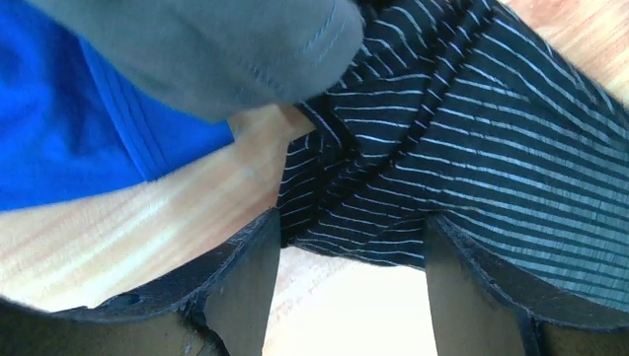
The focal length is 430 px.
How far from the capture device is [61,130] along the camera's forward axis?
120 millimetres

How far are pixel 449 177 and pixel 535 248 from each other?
0.185 feet

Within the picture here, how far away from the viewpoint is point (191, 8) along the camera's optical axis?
0.086m

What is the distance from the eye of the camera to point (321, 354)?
176 mm

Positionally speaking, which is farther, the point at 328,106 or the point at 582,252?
the point at 582,252

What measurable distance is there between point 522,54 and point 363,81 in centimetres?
5.7

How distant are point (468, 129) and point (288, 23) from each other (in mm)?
82

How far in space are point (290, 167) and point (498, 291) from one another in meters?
0.086

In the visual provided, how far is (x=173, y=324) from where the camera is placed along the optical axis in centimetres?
6.3

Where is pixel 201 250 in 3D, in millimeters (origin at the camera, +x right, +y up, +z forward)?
(-39, -26, 156)

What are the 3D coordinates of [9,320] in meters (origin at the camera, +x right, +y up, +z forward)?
(-0.025, -0.012, 0.038)

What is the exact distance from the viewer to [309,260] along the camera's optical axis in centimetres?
16.3

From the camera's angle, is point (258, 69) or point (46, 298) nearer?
point (258, 69)

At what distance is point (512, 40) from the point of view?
0.139 m

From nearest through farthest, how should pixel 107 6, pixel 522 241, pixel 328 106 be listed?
pixel 107 6 < pixel 328 106 < pixel 522 241

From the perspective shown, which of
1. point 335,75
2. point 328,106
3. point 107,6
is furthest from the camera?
point 328,106

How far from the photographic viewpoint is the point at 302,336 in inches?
6.80

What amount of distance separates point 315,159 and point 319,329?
0.072 m

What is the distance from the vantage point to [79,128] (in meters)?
0.121

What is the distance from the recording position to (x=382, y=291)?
6.79 inches

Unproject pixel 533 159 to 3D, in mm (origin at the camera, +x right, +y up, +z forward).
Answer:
(84, 7, 156)

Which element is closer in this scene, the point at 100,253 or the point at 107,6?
the point at 107,6

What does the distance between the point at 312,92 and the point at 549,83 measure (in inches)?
3.76
